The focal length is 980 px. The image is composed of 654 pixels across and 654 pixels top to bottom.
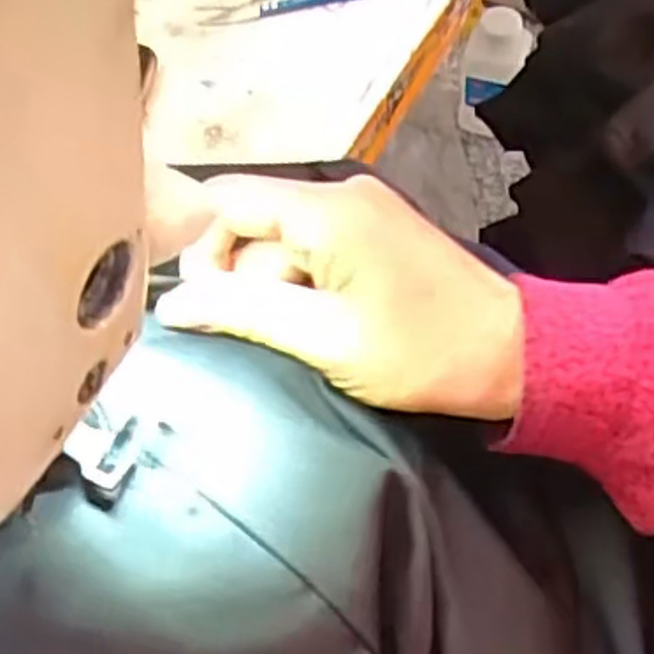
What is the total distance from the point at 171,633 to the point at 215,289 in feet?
0.367

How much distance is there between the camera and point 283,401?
0.307m

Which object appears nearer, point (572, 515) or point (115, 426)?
point (115, 426)

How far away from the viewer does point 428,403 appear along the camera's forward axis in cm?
31.9

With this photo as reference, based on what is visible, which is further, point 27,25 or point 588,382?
point 588,382

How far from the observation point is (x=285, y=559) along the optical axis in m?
0.268

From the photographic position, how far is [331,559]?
26.9 centimetres

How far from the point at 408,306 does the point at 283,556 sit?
0.283 feet

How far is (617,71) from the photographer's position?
2.567 feet

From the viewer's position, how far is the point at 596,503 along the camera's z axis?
38.7cm

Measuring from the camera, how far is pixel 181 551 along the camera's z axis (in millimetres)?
267

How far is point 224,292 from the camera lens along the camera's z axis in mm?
322

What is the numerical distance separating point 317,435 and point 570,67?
0.593 meters

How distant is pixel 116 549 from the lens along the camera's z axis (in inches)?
10.51

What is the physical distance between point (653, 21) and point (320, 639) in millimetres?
660

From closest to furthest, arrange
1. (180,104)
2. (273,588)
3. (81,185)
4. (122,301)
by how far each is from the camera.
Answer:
1. (81,185)
2. (122,301)
3. (273,588)
4. (180,104)

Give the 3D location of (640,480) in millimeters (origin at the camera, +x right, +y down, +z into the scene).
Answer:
(109, 53, 343)

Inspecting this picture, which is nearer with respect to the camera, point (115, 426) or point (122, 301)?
point (122, 301)

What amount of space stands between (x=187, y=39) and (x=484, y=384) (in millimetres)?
332

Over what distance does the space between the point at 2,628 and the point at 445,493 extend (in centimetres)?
14.1

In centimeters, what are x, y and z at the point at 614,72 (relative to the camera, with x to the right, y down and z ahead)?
(23.3, -20.6, 78.4)

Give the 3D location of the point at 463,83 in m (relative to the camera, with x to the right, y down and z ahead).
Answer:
(0.193, -0.344, 1.372)

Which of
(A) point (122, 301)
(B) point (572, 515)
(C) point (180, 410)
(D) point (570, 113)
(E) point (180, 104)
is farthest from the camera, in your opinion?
(D) point (570, 113)
